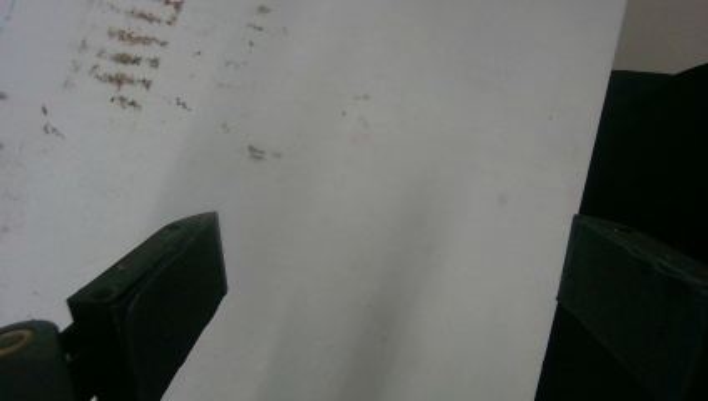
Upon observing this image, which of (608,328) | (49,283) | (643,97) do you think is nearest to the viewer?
(608,328)

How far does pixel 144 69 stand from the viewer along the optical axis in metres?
0.178

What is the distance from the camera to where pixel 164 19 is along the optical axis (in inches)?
7.13

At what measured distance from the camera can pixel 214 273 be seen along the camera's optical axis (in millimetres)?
91

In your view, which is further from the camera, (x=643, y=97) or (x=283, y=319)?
(x=643, y=97)

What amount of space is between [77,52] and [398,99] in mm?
160

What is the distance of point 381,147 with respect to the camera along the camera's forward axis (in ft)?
0.595

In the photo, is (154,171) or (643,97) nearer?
(154,171)

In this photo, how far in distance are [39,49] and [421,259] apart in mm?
213

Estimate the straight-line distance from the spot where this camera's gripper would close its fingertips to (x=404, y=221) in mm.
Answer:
66

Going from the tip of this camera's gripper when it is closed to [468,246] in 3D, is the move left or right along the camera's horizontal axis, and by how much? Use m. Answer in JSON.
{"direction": "right", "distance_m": 0.047}

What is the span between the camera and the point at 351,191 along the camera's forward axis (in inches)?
7.01

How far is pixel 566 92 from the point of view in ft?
0.626

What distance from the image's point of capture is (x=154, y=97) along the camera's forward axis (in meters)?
0.176

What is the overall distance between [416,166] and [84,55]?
172 mm

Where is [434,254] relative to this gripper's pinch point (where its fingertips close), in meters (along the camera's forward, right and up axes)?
(0.064, 0.030, -0.019)

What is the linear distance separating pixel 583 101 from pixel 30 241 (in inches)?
11.07

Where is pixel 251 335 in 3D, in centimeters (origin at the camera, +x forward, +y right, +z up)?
(16.8, -4.8, -6.2)

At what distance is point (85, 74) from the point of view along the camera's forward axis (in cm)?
17.6

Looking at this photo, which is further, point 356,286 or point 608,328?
point 356,286

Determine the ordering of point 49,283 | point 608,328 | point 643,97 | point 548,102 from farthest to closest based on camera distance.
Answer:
point 643,97, point 548,102, point 49,283, point 608,328

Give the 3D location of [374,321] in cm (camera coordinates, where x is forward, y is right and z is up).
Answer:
(17.2, 1.0, -5.7)

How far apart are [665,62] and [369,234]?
43.98 inches

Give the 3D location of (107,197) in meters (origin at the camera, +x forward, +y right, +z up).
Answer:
(0.170, -0.117, 0.001)

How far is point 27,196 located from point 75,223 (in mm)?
26

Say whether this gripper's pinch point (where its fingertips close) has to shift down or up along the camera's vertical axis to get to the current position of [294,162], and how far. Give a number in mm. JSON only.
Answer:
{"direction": "up", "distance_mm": 26}

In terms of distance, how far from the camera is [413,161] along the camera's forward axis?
18.2 cm
